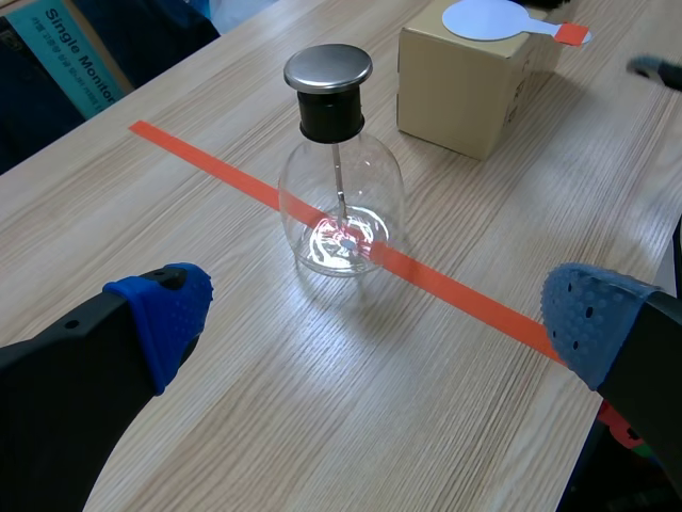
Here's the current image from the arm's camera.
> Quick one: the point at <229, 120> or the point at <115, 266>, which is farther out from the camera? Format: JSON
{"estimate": "point at <229, 120>"}
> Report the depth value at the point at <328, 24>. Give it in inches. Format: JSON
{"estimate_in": 22.7}
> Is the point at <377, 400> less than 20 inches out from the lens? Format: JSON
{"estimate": true}
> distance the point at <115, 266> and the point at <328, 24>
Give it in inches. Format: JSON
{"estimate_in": 17.1}
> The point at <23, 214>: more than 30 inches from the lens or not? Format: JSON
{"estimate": false}
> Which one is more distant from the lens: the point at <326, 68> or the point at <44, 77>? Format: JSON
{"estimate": "point at <44, 77>"}
